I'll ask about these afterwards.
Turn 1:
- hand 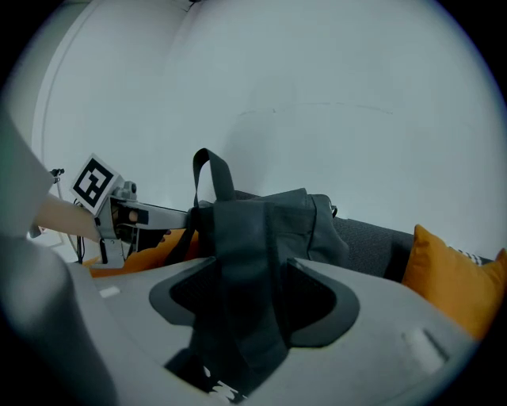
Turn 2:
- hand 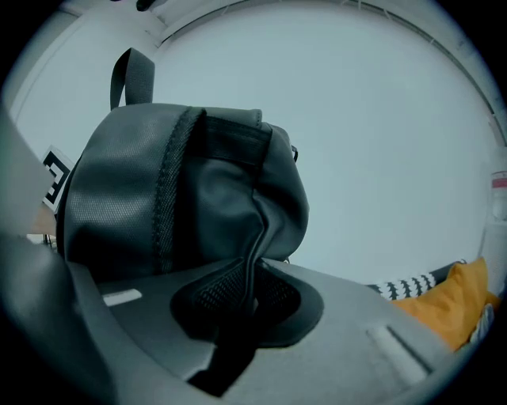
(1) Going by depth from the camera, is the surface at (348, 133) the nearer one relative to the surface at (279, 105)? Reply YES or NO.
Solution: YES
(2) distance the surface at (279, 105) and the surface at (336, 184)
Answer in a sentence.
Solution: I'd say 0.295 m.
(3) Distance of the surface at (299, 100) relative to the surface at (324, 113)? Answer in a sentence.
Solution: My estimate is 0.090 m.
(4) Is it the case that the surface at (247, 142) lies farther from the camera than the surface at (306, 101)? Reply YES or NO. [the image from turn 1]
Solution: YES
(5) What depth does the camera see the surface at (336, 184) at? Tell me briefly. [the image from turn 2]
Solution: Close to 0.276 m.
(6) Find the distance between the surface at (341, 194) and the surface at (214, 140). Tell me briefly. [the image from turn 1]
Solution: Around 0.494 m.
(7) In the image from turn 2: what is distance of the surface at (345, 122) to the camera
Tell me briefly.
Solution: Around 0.259 m.
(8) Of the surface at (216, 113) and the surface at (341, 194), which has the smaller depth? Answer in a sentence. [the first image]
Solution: Pretty sure it's the surface at (341, 194).
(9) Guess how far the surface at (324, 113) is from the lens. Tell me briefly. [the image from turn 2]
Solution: Depth: 0.274 m.
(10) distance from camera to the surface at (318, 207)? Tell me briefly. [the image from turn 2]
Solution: Depth: 0.284 m.
